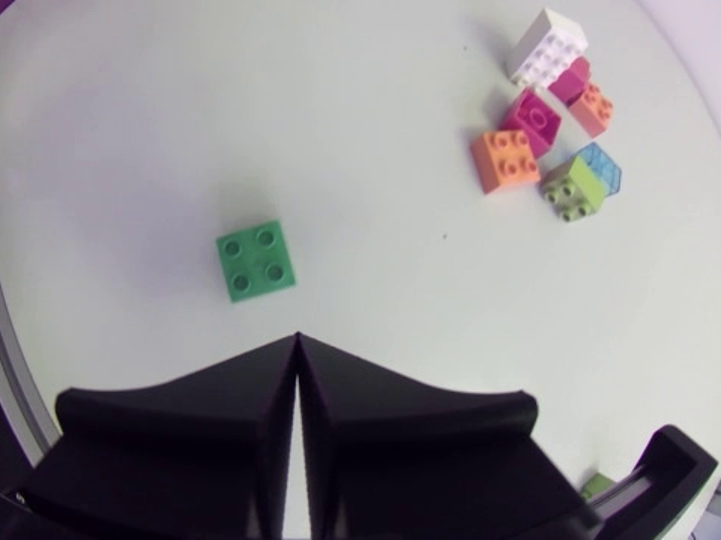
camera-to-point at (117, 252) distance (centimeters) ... 15.6
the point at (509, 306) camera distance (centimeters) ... 18.5
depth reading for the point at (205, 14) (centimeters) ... 17.5
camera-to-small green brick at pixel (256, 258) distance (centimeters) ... 14.9
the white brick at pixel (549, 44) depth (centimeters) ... 15.3
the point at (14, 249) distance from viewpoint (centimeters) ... 14.2
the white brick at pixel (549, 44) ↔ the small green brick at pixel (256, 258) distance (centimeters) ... 21.4
